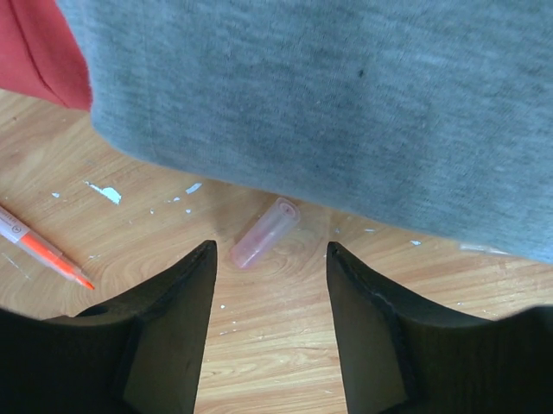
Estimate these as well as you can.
how far till the fingertips are even with the orange-ended pen at pixel (14,230)
Measure in centimeters. Number only.
1.6

Camera view: the orange-ended pen at pixel (14,230) left or right of the gripper?
left

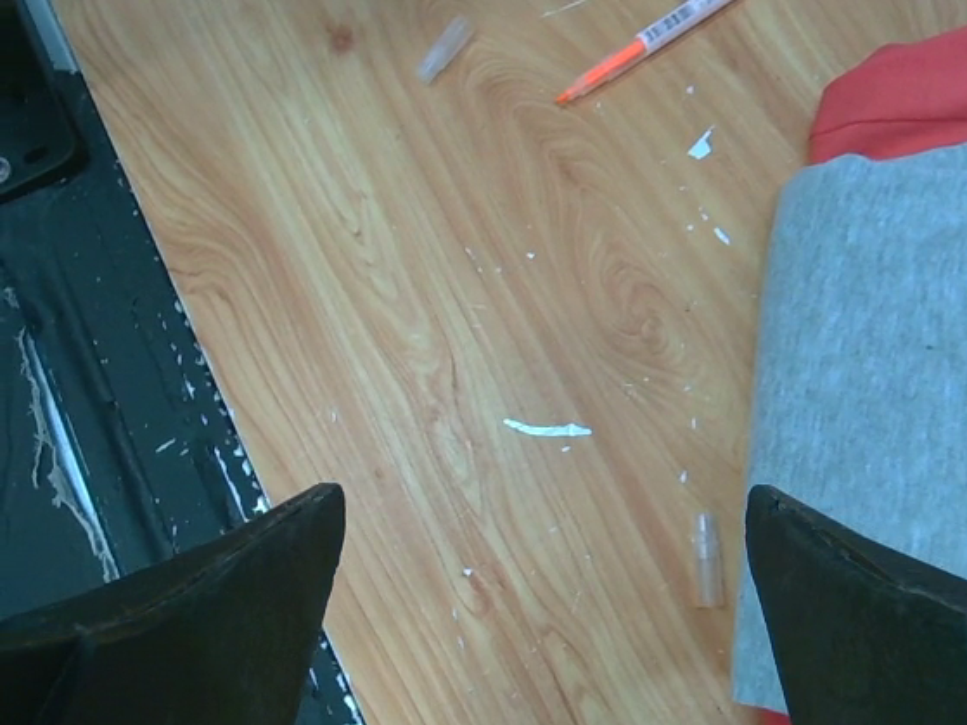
how far till the fingertips are even with the orange pen at pixel (582,85)
Measure in centimeters. Number only.
21.3

Camera view: the orange pen at pixel (582,85) left or right of the gripper?
right

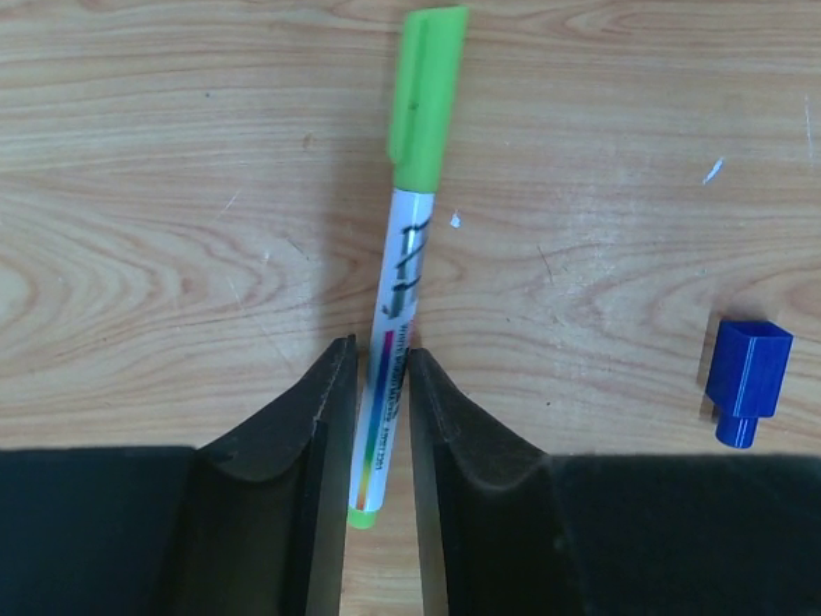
how far till the fingertips are even with the green cap at pixel (427,64)
Measure in centimeters. Number only.
3.3

